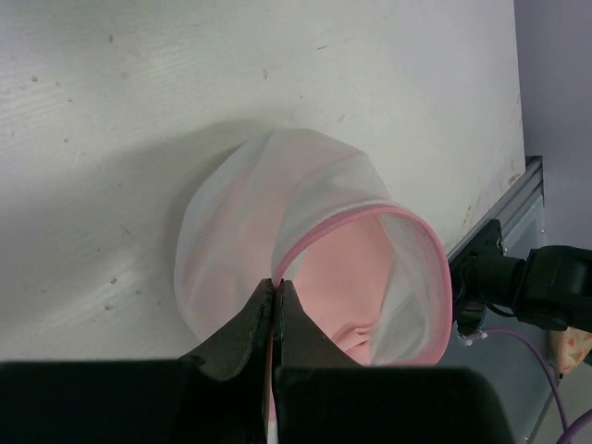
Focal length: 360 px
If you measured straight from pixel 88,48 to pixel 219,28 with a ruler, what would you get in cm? The vector from pixel 88,48 to pixel 219,28 has a length of 8 centimeters.
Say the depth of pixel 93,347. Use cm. The camera's distance to pixel 93,347 comes out to 20 centimeters.
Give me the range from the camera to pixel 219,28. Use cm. The depth of pixel 219,28 is 23 centimeters.
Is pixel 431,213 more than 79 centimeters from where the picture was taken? no
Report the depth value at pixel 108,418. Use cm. The z-distance from the camera to pixel 108,418 is 3 centimeters.
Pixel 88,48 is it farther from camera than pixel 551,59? no
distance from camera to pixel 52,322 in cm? Relative to the camera, pixel 52,322 sits at a depth of 19 centimeters.
